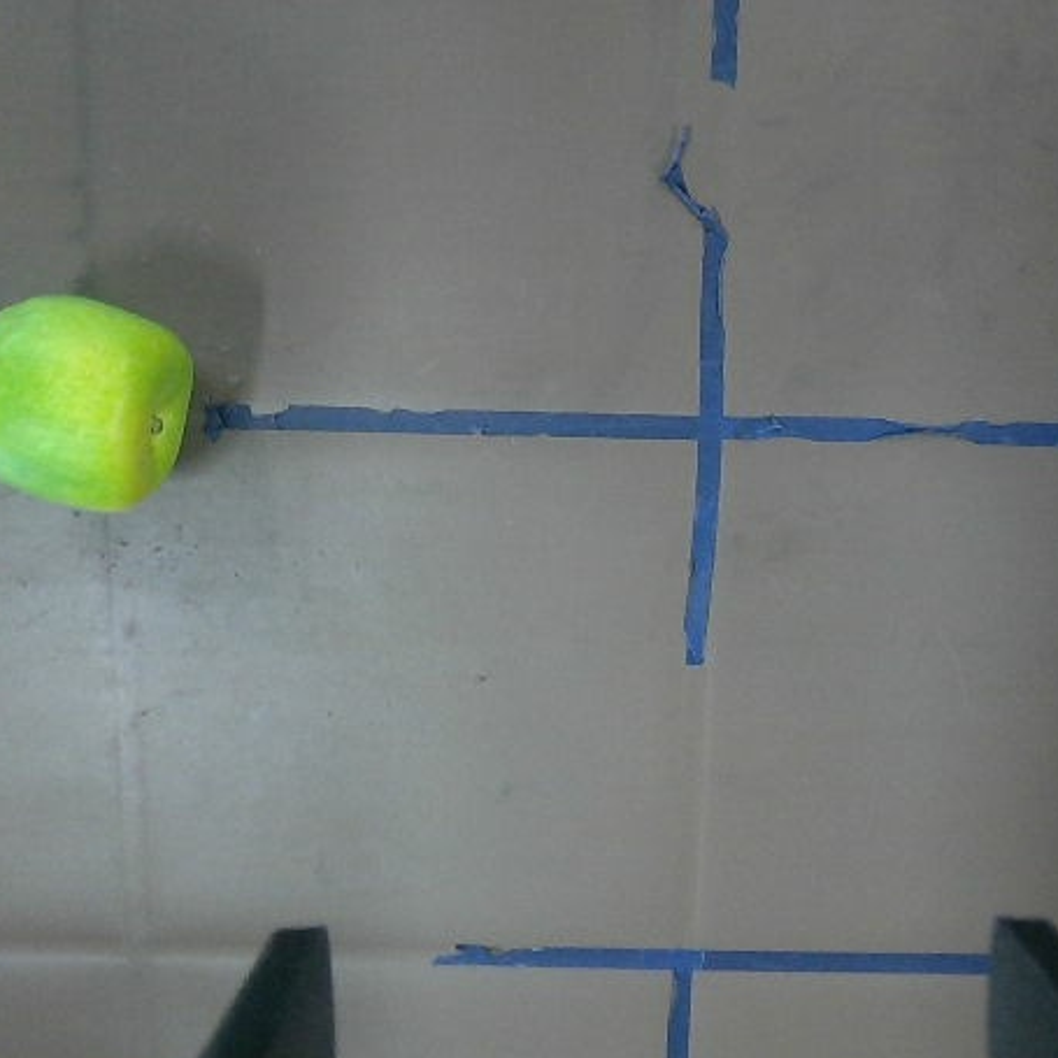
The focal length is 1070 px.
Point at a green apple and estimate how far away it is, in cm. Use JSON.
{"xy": [75, 389], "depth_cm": 37.2}
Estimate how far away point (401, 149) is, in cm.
42.5
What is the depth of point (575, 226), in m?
0.430
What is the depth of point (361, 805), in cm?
47.3
